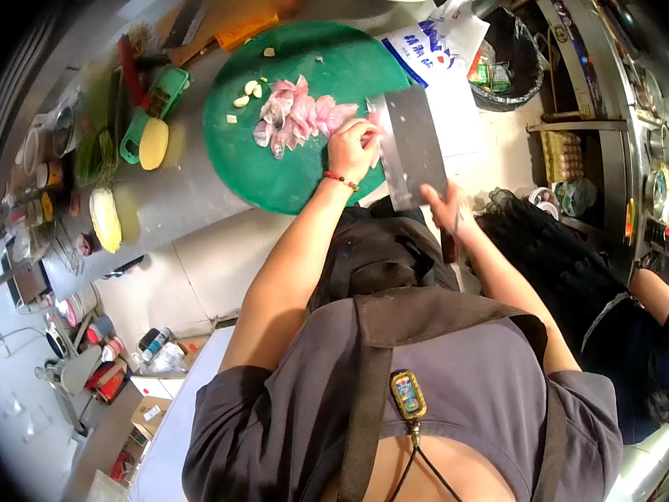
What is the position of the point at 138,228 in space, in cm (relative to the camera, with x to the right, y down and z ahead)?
(-55.0, -7.1, 56.5)

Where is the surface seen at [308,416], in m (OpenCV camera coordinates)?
(-0.019, 0.115, 0.153)

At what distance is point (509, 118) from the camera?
120.2 cm

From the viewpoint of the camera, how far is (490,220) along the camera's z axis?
1107mm

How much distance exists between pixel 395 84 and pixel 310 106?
17.0 cm

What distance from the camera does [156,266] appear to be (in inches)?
60.14

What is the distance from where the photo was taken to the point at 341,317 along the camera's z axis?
212 millimetres

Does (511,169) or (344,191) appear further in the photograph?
(511,169)

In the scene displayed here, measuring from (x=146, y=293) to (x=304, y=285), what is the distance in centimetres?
191.4

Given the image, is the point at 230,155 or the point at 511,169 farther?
the point at 511,169

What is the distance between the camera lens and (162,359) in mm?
1456

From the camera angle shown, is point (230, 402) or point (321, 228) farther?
point (321, 228)

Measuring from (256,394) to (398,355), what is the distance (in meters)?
0.118

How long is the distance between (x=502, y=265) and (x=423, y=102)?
0.999 ft

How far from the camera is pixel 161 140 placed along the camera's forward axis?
17.70 inches

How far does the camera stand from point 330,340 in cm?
19.5

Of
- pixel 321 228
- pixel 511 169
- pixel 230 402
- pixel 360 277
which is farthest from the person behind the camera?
pixel 511 169

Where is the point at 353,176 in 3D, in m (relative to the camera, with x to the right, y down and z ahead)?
(0.030, -0.117, 0.396)

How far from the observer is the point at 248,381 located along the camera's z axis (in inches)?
7.57

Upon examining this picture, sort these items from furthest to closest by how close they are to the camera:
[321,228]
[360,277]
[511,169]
[511,169]
[360,277]
[321,228]

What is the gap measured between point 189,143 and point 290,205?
30.7cm

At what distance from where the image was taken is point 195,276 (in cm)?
154.3

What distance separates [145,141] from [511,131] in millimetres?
1835
